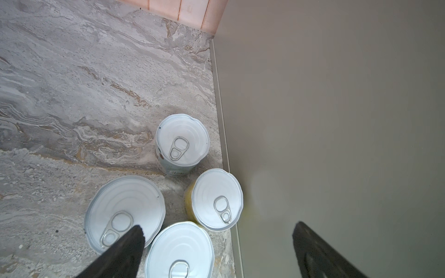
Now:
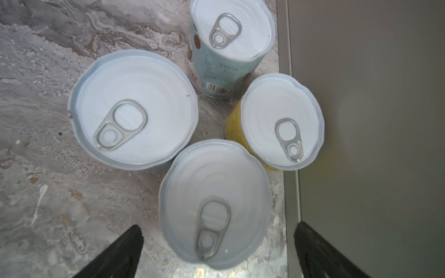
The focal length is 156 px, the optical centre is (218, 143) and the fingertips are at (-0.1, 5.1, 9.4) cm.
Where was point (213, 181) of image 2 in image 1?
[177, 250]
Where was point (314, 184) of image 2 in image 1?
[244, 231]
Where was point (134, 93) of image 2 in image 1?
[123, 205]
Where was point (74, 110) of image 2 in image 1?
[87, 226]
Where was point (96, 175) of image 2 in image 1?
[88, 258]
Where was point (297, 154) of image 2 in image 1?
[228, 218]
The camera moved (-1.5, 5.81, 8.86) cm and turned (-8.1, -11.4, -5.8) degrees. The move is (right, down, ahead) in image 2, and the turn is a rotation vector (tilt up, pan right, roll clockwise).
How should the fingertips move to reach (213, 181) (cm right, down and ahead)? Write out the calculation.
Same point in image 1: (177, 250)
Lens distortion: small, but non-square pixels can throw off triangulation
Estimated depth ≈ 10.3 cm
Right of the camera = (x - centre x) × depth / focal length = (213 - 218) × 10.3 / 156 = -0.3 cm
Down from the camera = (y - centre y) × depth / focal length = (181 - 143) × 10.3 / 156 = 2.5 cm
From the fingertips = (right, down, depth) - fingertips = (-0.3, 2.5, 10.3) - (-0.1, 5.1, 9.4) = (-0.2, -2.6, 0.9) cm
Between the fingers? no
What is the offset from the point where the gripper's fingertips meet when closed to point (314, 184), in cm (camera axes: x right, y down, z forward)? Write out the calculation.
Same point in image 1: (244, 231)
Lens distortion: small
Corrected for the turn = (244, 231) rotated by (8.1, 11.4, 5.8) degrees = (266, 211)
Parallax in x = 266 - 314 = -48 px
Pixels from centre = 266 - 218 = 48 px
Depth = (focal length × move right - pixels from centre × move ahead) / parallax = (156 × (-1.5) - 48 × 8.86) / (-48) = (-234 - 425.28) / (-48) = -659.28 / (-48) = 13.7 cm
Right of the camera ≈ 8.5 cm
Down from the camera ≈ 3.4 cm
From the fingertips = (right, down, depth) - fingertips = (8.5, 3.4, 13.7) - (-0.1, 5.1, 9.4) = (8.6, -1.7, 4.3) cm
Between the fingers? no
